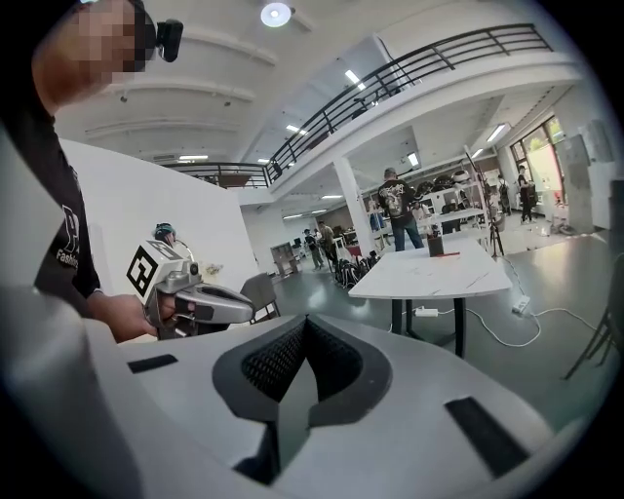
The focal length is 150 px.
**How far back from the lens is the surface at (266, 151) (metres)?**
~6.373 metres

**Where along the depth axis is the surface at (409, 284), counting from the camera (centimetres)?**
~58.7 centimetres

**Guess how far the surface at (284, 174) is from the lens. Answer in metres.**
~3.648 metres

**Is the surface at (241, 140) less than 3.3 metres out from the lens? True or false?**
false

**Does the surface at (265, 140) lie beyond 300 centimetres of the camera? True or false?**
true

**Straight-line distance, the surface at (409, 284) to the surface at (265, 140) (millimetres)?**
~7423 millimetres

